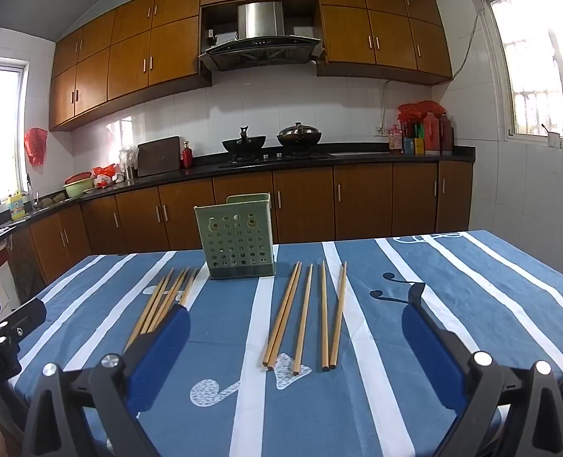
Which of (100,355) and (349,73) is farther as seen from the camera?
(349,73)

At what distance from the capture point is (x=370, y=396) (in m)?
0.203

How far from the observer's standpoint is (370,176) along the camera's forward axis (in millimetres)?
1577

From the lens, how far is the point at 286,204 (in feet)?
5.305

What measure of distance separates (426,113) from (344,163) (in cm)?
96.0

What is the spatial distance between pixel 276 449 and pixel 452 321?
0.280 metres

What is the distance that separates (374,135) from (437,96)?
2.629 ft

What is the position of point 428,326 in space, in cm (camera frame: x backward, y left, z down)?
(-7.8, -5.4, 3.6)

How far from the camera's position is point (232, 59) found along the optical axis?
1608 millimetres

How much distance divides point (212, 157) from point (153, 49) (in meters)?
1.091

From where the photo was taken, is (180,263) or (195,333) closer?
(195,333)

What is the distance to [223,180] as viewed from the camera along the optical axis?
1.554 m

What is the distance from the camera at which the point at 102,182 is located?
1.854 meters

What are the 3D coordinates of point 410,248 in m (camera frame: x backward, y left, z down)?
(-0.533, -0.296, 0.044)

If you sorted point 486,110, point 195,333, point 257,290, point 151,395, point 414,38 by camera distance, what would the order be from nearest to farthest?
point 151,395 < point 195,333 < point 257,290 < point 486,110 < point 414,38

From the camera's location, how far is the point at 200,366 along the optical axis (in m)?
0.261

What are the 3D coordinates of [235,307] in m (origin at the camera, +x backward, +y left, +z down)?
(-0.381, 0.074, 0.123)

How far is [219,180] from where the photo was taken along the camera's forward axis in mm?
1553

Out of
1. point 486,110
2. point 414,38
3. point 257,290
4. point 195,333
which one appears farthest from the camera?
point 414,38

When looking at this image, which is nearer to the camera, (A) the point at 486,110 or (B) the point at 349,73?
(A) the point at 486,110

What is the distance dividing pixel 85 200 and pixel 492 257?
7.575 feet

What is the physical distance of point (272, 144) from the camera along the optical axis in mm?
2045

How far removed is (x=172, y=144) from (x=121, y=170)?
1.811ft
